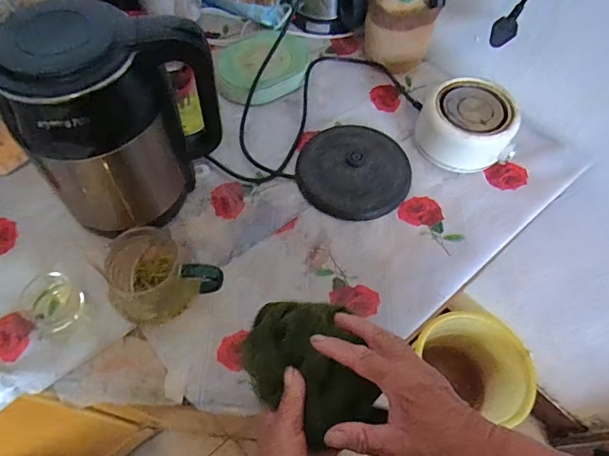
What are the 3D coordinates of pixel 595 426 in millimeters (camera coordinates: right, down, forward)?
(602, 412, 942)

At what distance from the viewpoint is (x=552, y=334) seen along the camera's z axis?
86.7 centimetres

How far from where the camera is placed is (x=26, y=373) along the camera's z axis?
44.9 centimetres

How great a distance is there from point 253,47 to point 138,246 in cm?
39.0

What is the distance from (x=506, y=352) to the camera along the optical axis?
3.277 feet

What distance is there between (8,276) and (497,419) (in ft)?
3.12

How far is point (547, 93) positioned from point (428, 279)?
1.111ft

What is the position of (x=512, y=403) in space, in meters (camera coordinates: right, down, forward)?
(0.427, 0.364, 0.926)

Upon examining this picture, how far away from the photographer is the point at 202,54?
40.7 cm

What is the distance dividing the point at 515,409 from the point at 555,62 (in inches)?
26.62

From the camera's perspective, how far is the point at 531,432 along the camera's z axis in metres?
1.05

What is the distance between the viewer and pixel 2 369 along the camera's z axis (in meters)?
0.45

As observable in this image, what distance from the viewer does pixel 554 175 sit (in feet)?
1.96

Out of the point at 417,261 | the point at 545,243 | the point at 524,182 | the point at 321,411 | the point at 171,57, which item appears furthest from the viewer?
the point at 545,243

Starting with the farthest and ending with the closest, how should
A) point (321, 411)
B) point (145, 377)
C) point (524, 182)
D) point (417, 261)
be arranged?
point (524, 182) → point (417, 261) → point (145, 377) → point (321, 411)

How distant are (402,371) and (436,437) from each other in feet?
0.15

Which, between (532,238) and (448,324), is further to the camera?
(448,324)

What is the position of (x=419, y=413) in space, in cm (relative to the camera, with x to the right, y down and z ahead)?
(7.7, 12.6, 30.1)

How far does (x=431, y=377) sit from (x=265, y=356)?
0.13m

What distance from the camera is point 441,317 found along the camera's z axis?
3.500 feet

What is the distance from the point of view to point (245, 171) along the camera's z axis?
0.59 m

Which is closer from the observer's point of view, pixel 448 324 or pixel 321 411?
pixel 321 411

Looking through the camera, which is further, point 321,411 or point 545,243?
point 545,243
